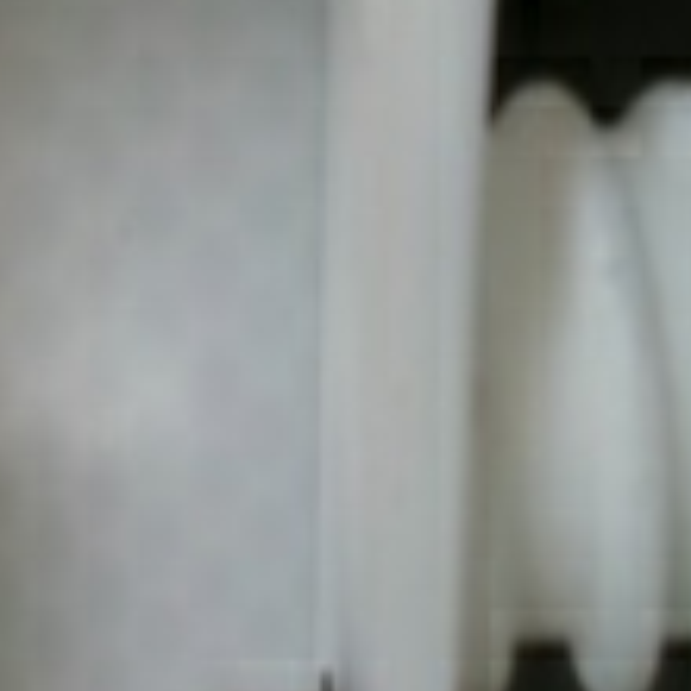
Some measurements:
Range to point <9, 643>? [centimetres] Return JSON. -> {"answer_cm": 10.6}
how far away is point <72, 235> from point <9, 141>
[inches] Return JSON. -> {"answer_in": 0.3}
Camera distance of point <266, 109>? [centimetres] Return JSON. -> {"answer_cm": 9.5}
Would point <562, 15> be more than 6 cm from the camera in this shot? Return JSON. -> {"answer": true}
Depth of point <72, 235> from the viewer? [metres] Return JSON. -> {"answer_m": 0.096}
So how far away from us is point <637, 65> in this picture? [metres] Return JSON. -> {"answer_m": 0.098}
